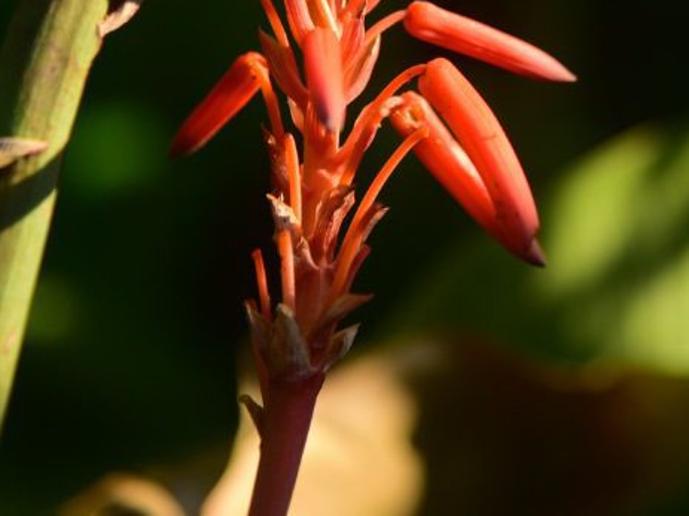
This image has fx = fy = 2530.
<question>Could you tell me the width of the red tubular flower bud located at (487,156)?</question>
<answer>6 mm</answer>
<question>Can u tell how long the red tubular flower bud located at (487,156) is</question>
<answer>33 mm</answer>
